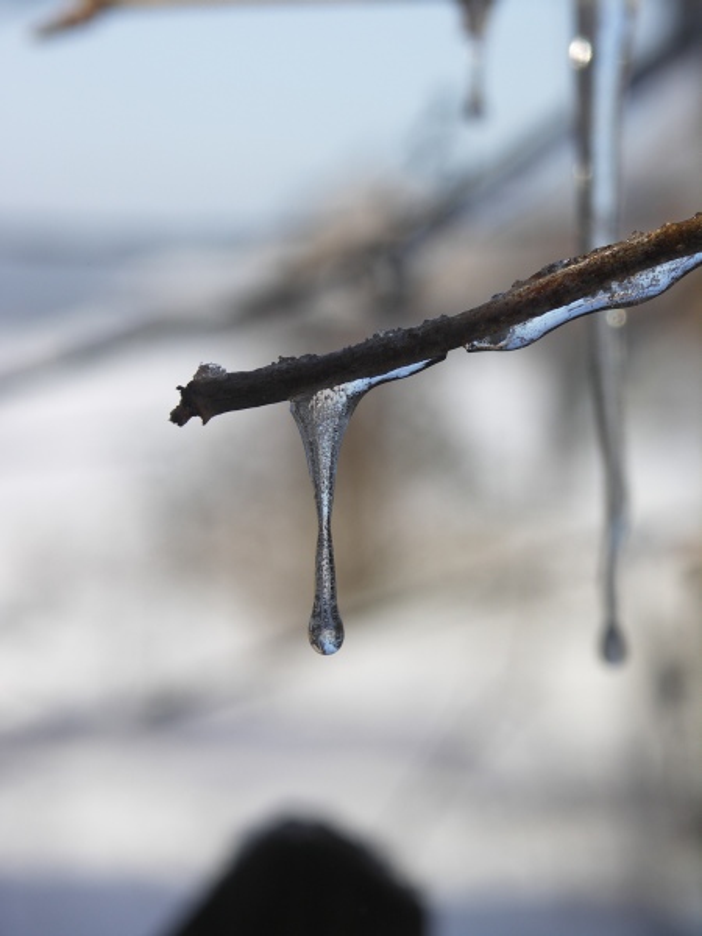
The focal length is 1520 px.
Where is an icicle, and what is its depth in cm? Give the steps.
Position in the image: (322, 471)
Endpoints: (315, 649), (343, 384)
Apparent size = sqrt((343 - 315)^2 + (649 - 384)^2) = 266 px
Actual size ≈ 4.4 cm
Depth = focal length * actual size / apparent size = 1520 * 4.4 / 266 = 25.1 cm
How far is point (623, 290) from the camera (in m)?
0.232
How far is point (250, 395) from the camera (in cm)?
23.0
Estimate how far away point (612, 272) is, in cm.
22.8
